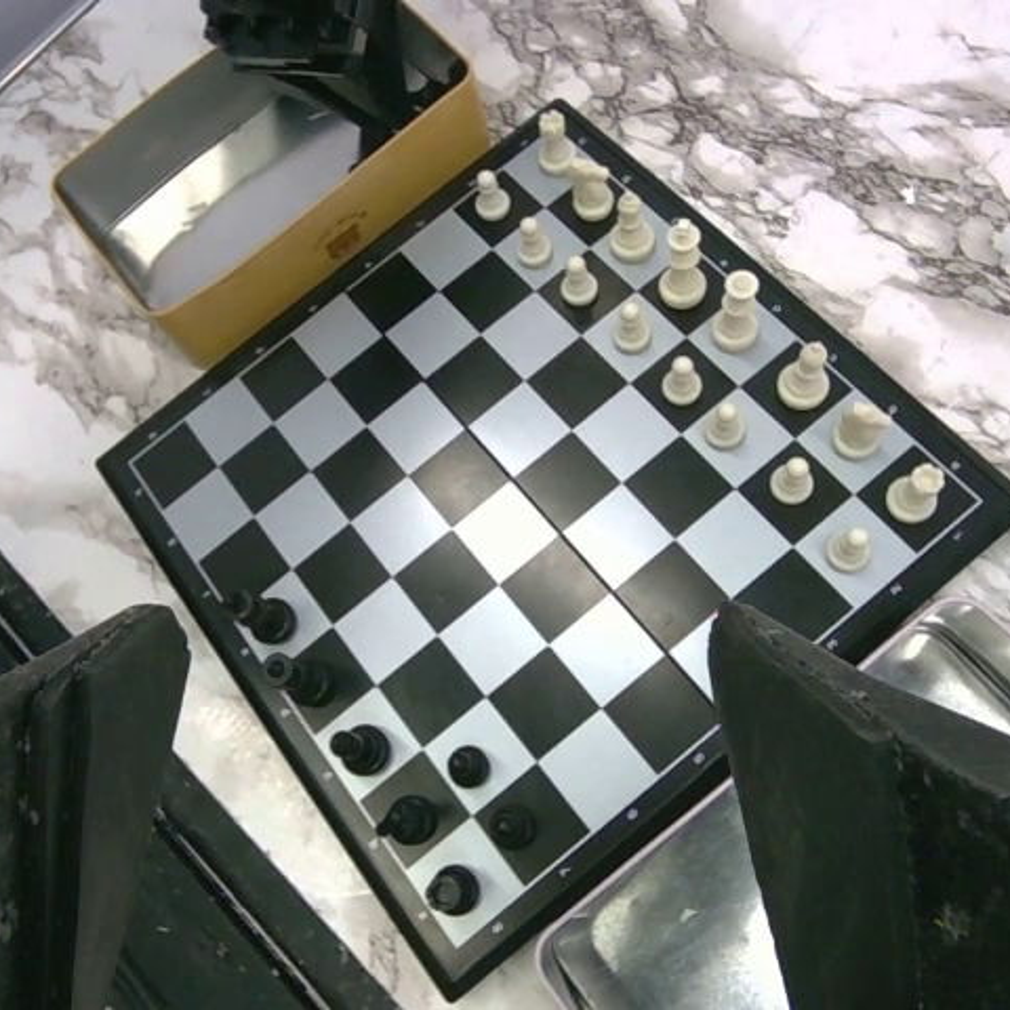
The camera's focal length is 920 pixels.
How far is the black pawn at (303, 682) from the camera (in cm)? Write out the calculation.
True size ≈ 2.7 cm
Edges: (265, 674), (331, 688)
Apparent size = √((331 − 265)² + (688 − 674)²) = 67 px
Depth = focal length × true size / apparent size = 920 × 2.7 / 67 = 37.1 cm
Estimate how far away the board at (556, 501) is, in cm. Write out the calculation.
True size ≈ 28.0 cm
Edges: (271, 734), (800, 303)
Apparent size = √((800 − 271)² + (734 − 303)²) = 682 px
Depth = focal length × true size / apparent size = 920 × 28.0 / 682 = 37.8 cm
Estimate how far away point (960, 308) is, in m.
0.384
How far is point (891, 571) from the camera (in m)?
0.340
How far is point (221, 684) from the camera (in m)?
0.394
